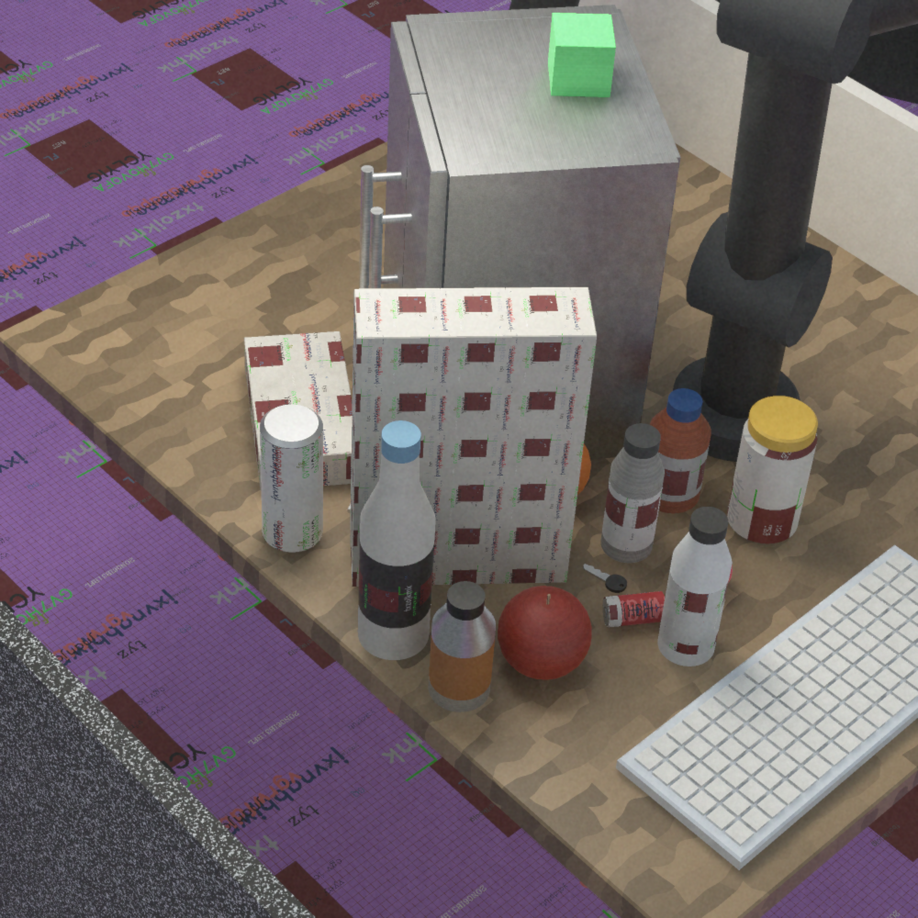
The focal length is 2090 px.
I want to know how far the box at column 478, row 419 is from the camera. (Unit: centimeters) About 167 cm from the camera.
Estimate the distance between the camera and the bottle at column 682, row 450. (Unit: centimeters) 182 cm or so.
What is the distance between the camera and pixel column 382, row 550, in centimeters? That's 165 cm.
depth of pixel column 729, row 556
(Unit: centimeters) Pixel column 729, row 556 sits about 169 cm away.
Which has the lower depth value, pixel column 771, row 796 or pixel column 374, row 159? pixel column 771, row 796
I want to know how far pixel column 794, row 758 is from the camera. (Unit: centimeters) About 166 cm from the camera.
